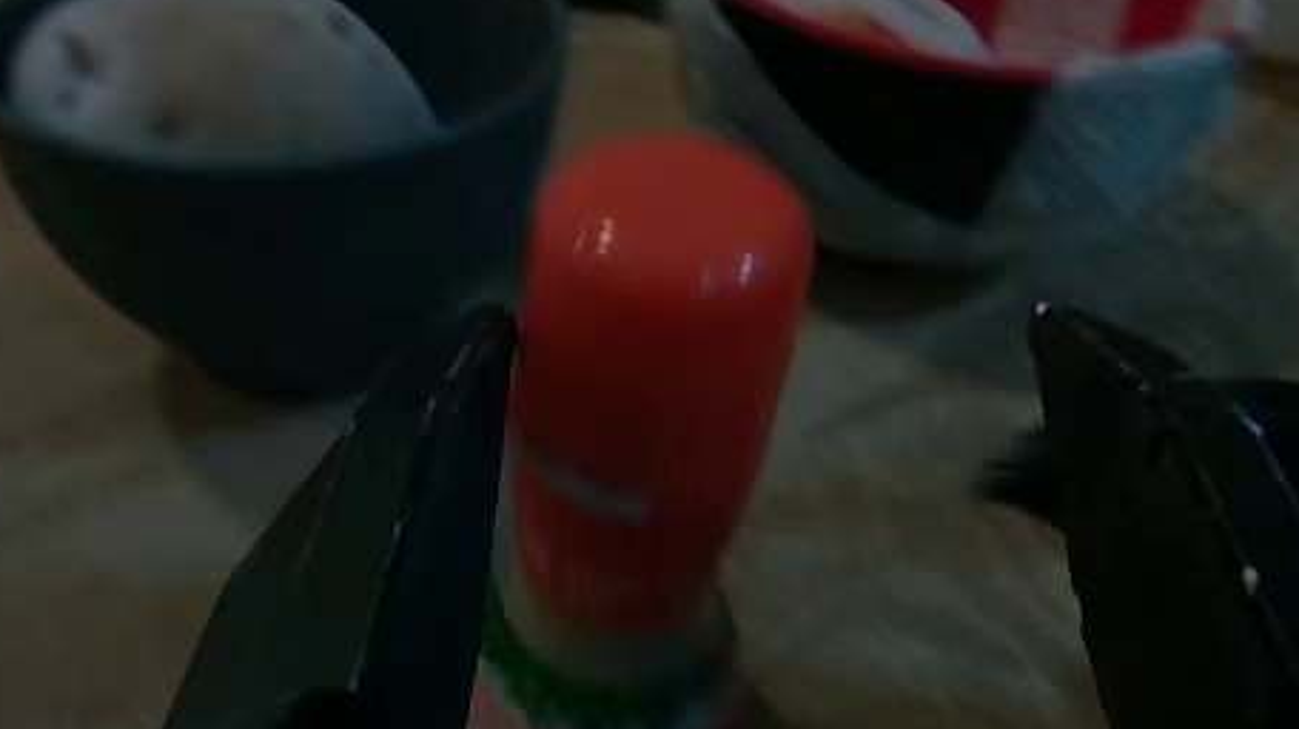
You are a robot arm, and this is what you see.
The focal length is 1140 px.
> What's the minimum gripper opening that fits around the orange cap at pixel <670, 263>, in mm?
26
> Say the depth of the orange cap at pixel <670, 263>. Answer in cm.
10.5
